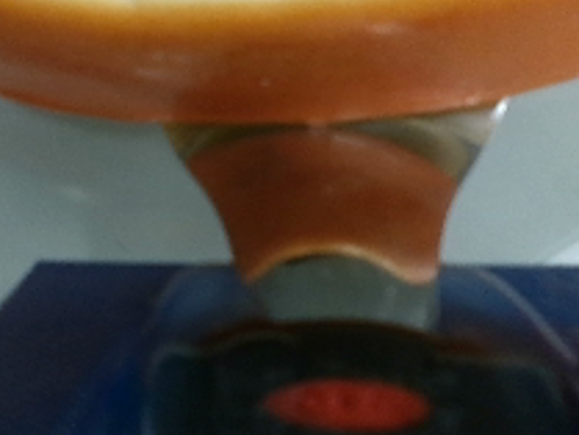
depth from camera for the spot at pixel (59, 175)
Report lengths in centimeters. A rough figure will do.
It's about 14 centimeters away.

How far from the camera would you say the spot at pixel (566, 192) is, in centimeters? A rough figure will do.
Close to 15 centimeters.

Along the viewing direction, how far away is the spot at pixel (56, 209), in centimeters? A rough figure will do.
14 centimeters.

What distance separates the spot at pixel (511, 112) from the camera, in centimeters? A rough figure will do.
15 centimeters or so.

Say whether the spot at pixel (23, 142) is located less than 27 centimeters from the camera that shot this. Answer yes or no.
Yes

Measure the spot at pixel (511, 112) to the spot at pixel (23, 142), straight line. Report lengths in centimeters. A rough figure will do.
My estimate is 9 centimeters.

